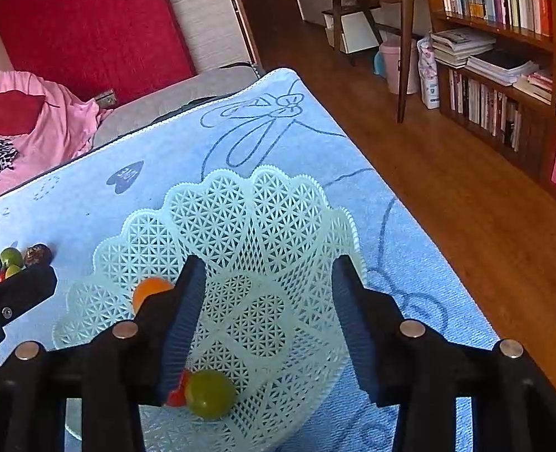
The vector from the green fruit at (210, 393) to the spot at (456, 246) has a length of 109.8 centimeters.
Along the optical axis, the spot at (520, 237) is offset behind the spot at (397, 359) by 90.4 centimeters.
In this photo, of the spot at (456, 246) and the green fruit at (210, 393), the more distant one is the spot at (456, 246).
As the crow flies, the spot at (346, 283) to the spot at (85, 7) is 338.5 centimeters.
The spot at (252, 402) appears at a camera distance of 18.0 centimeters.
